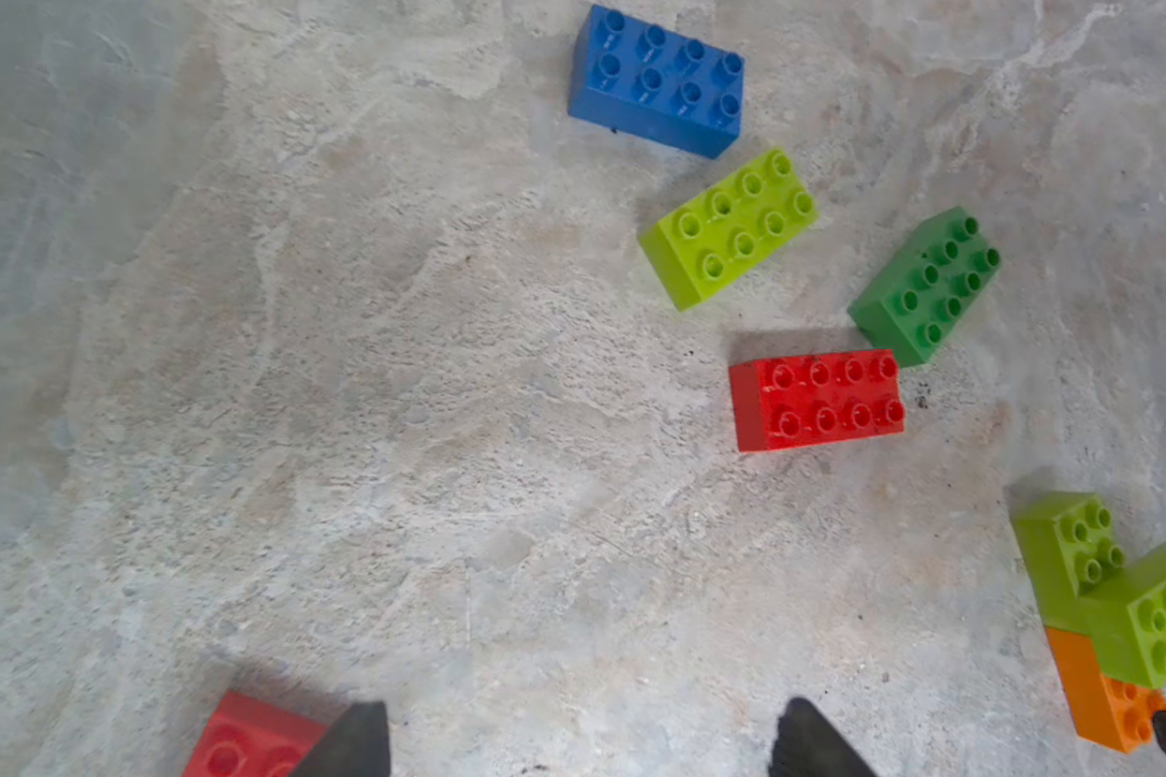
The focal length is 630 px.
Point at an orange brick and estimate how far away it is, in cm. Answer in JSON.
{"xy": [1109, 706], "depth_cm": 25.4}
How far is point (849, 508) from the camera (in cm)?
25.0
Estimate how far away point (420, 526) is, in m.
0.199
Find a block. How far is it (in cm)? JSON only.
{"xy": [653, 82], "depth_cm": 22.6}
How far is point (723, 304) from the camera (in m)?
0.244
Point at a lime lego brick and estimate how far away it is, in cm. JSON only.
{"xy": [1071, 550], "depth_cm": 25.9}
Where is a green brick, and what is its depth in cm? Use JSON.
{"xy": [909, 308], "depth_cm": 24.8}
